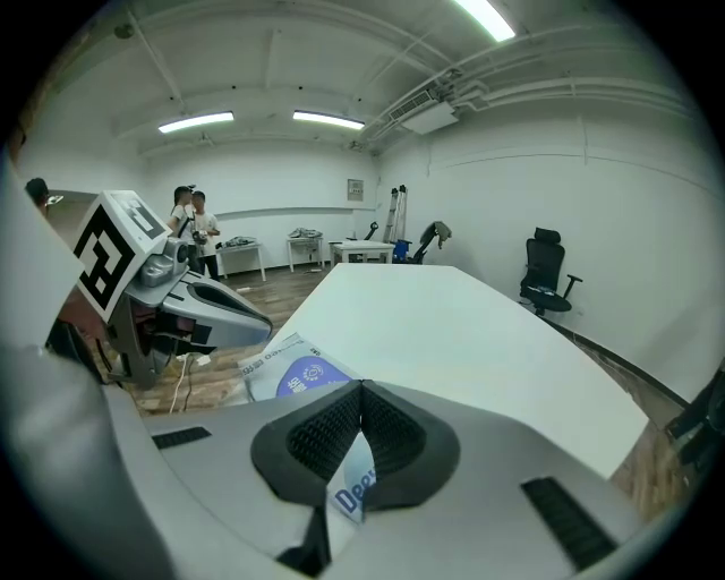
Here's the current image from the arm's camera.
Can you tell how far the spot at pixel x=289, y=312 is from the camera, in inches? 80.4
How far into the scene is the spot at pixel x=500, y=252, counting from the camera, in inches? 81.2
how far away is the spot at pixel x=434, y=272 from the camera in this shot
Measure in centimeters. 74.0
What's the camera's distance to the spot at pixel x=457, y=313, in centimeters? 39.1
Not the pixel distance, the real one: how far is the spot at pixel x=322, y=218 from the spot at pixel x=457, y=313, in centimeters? 425.6
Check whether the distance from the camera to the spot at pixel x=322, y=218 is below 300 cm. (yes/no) no
